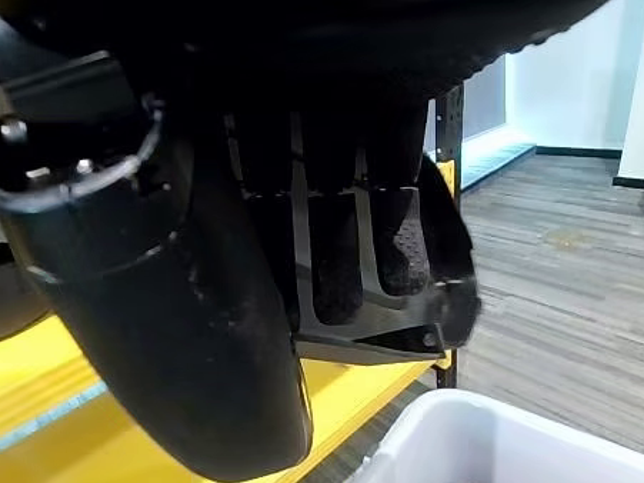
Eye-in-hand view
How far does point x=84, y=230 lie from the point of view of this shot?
About 5 centimetres
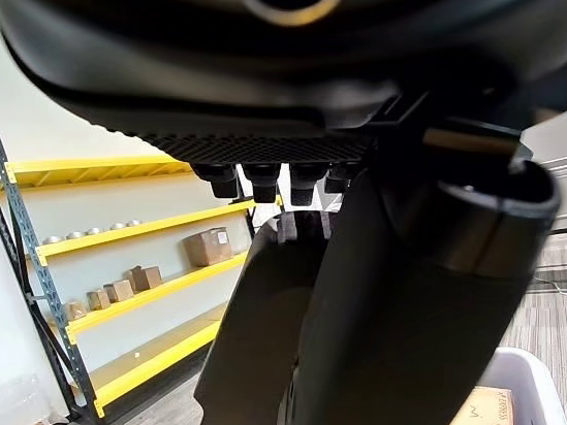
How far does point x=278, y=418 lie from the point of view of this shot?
About 13 centimetres
